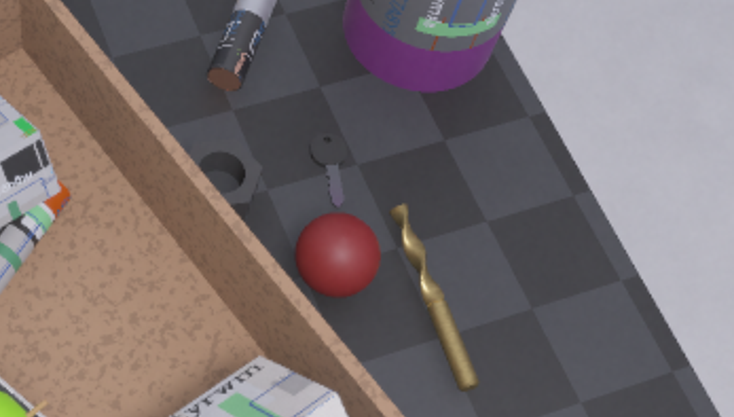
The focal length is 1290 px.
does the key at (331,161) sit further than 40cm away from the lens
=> yes
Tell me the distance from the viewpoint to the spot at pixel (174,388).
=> The spot at pixel (174,388) sits about 62.8cm away.
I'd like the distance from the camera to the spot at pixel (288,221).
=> Roughly 68.7cm from the viewpoint.
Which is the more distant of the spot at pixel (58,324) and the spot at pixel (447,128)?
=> The spot at pixel (447,128) is further away.
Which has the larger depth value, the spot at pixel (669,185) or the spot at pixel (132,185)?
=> The spot at pixel (669,185) is more distant.
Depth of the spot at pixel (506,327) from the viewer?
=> Roughly 68.3cm.
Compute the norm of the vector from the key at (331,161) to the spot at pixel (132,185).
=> About 10.9cm, straight-line.
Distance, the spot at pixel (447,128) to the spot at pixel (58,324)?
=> That's roughly 24.5cm.
